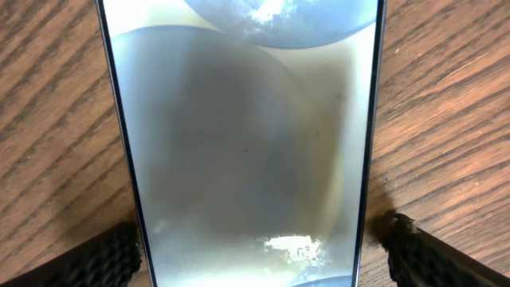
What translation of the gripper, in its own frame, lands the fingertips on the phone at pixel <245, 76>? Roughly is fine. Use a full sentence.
The fingertips will meet the phone at pixel <245, 76> after a gripper-frame move of 0.00 metres left, 0.06 metres up and 0.01 metres forward.
